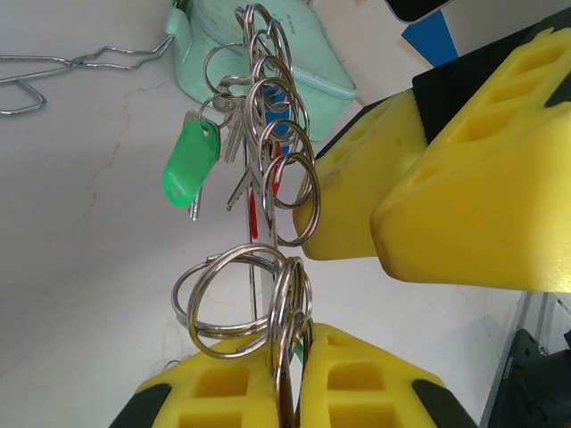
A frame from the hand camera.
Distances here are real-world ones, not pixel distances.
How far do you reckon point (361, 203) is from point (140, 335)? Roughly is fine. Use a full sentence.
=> Measured point to point, point (361, 203) and point (140, 335) are 19 centimetres apart.
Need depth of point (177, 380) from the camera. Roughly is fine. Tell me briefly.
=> Point (177, 380) lies at roughly 7 centimetres from the camera.
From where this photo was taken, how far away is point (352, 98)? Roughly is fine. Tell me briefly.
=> Along the camera's viewing axis, point (352, 98) is 45 centimetres out.
